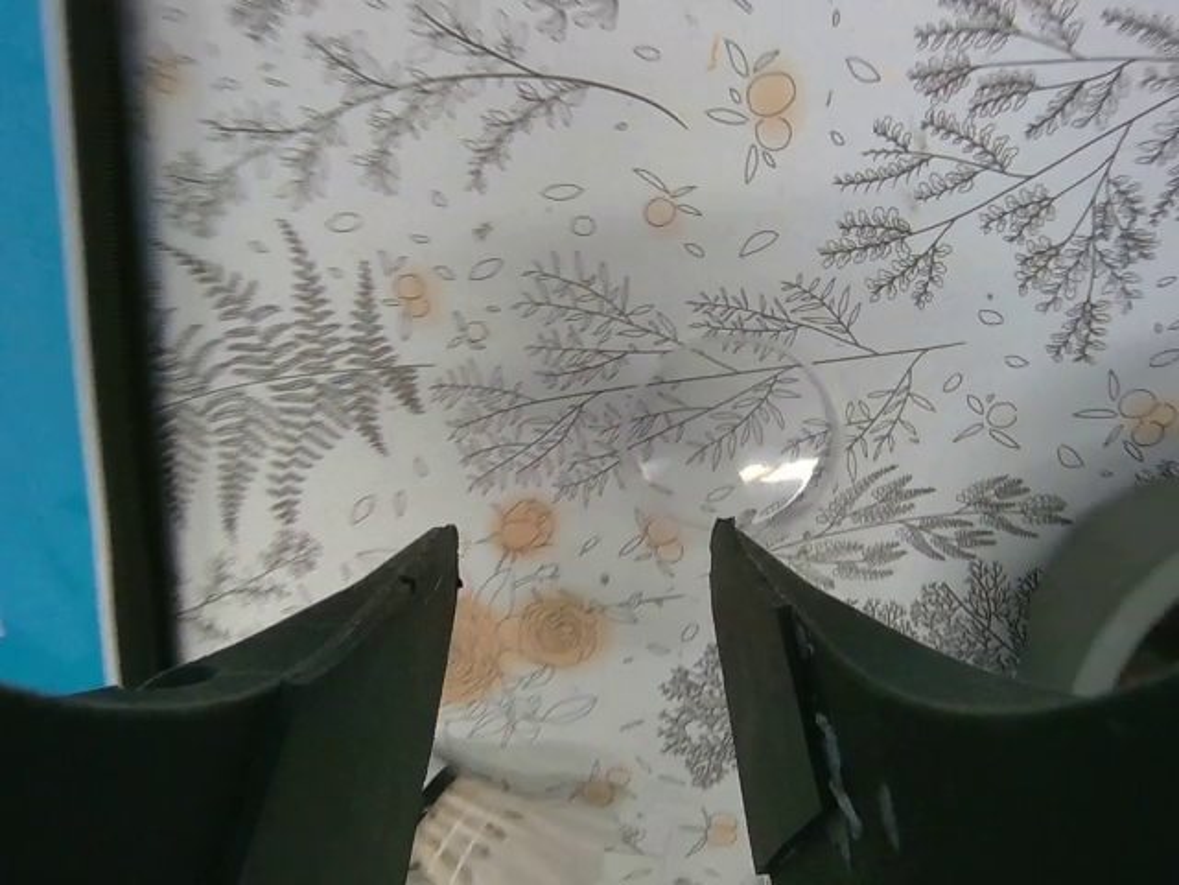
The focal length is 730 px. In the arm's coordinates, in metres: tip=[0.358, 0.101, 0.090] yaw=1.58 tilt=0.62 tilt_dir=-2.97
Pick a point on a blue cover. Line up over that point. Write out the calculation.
Blue cover: at (50, 613)
Where the gripper would land: (616, 446)
Gap right in the picture ≈ -0.192 m
Gap up in the picture ≈ -0.060 m
Picture right, in the arm's axes = (cos(yaw), sin(yaw)) = (cos(1.58), sin(1.58)) = (-0.009, 1.000)
Picture up, in the arm's axes = (-sin(yaw), cos(yaw)) = (-1.000, -0.009)
Move = gap right * picture right + gap up * picture up = -0.192 * (-0.009, 1.000) + (-0.060) * (-1.000, -0.009) = (0.062, -0.191) m
Goal = tip + move = (0.358, 0.101) + (0.062, -0.191) = (0.420, -0.090) m
Distance to move = sqrt(0.062^2 + (-0.191)^2) = 0.201 m
Lined up already (within 0.02 m)? 0.201 >= 0.02, so no
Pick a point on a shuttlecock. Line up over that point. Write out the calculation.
Shuttlecock: at (485, 834)
Where the gripper would land: (616, 446)
Gap right in the picture ≈ -0.039 m
Gap up in the picture ≈ -0.126 m
Picture right, in the arm's axes = (cos(yaw), sin(yaw)) = (cos(1.58), sin(1.58)) = (-0.009, 1.000)
Picture up, in the arm's axes = (-sin(yaw), cos(yaw)) = (-1.000, -0.009)
Move = gap right * picture right + gap up * picture up = -0.039 * (-0.009, 1.000) + (-0.126) * (-1.000, -0.009) = (0.126, -0.038) m
Goal = tip + move = (0.358, 0.101) + (0.126, -0.038) = (0.484, 0.063) m
Distance to move = sqrt(0.126^2 + (-0.038)^2) = 0.132 m
Lined up already (within 0.02 m)? 0.132 >= 0.02, so no
